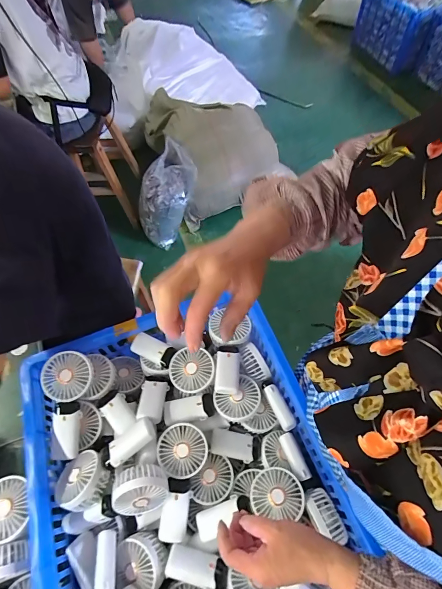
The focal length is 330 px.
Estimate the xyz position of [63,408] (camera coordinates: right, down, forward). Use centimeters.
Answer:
(-27.9, 20.2, 58.0)

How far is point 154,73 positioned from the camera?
184.0 cm

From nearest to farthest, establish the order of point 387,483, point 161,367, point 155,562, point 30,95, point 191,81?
point 387,483 → point 155,562 → point 161,367 → point 30,95 → point 191,81

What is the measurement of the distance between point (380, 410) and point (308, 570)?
0.749ft

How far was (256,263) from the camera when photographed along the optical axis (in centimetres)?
30.5

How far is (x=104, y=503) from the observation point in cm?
53.4

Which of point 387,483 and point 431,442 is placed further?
point 387,483

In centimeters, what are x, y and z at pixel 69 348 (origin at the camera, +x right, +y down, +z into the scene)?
(-29.0, 10.4, 62.5)

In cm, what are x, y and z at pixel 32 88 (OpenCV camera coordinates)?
(-65.8, -71.9, 114.1)

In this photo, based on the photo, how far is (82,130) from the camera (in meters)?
1.323

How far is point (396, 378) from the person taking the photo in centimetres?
24.8

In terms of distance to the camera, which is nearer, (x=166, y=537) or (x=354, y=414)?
(x=354, y=414)

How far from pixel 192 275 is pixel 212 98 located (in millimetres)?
2097

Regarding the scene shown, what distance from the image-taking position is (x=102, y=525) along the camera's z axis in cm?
54.9

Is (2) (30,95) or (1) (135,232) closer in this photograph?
(2) (30,95)

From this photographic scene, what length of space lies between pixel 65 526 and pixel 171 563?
0.602 ft

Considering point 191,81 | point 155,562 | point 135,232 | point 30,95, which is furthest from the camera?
point 191,81

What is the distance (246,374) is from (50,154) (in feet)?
1.806

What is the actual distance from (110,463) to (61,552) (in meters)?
0.151

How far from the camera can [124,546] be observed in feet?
1.777

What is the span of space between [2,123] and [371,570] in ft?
2.530

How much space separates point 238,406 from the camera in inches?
23.71

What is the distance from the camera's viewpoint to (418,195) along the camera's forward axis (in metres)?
0.265
